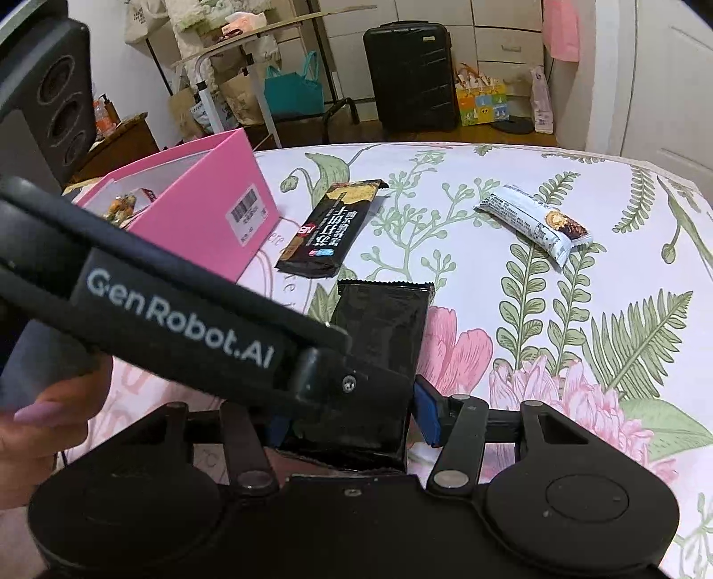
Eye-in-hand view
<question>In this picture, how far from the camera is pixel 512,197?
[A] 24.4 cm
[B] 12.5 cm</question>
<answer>A</answer>
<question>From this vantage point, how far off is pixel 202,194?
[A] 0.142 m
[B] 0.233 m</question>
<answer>B</answer>
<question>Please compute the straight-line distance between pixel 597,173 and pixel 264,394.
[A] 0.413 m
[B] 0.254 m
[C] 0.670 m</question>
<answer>A</answer>
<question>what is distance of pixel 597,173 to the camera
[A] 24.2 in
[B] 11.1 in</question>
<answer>B</answer>
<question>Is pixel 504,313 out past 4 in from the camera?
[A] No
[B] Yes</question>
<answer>B</answer>
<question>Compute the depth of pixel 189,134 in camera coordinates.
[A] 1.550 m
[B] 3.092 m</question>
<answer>A</answer>
